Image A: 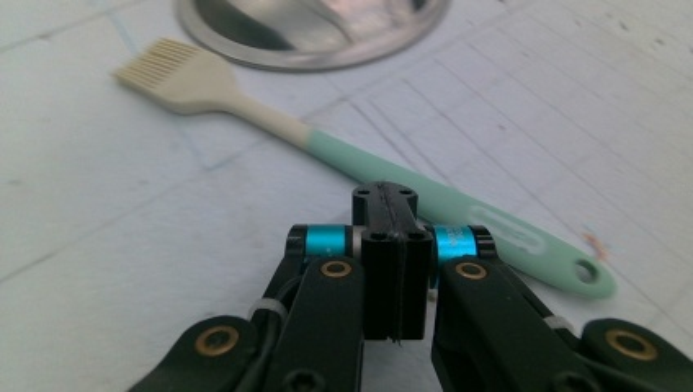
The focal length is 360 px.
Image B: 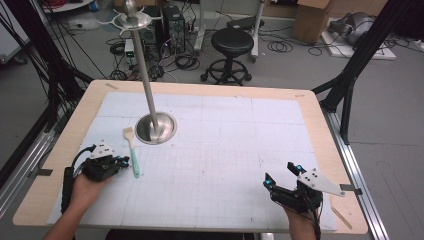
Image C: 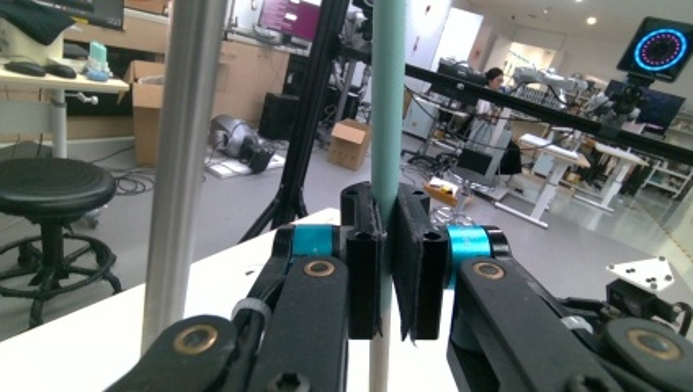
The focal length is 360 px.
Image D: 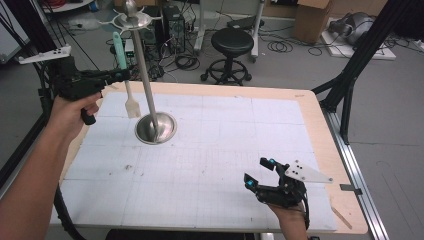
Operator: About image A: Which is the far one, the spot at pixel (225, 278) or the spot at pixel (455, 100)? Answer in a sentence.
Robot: Comparing how far the spot at pixel (225, 278) and the spot at pixel (455, 100) are from the camera, the farther is the spot at pixel (455, 100).
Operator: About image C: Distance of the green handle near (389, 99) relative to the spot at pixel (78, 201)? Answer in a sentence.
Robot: Measured in 3D, the distance from the spot at pixel (78, 201) to the green handle near (389, 99) is 1166 mm.
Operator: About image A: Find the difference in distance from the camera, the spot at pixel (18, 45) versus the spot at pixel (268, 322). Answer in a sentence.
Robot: How much farther the spot at pixel (18, 45) is than the spot at pixel (268, 322) from the camera: 114 mm.
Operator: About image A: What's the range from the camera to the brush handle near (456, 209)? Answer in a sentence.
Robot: The brush handle near (456, 209) has a depth from the camera of 101 mm.
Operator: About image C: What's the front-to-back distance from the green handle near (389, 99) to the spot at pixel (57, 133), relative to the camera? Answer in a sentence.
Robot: The spot at pixel (57, 133) is more remote from the camera than the green handle near (389, 99) by 1511 mm.
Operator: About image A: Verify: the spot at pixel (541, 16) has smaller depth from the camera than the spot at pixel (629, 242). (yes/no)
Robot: No.
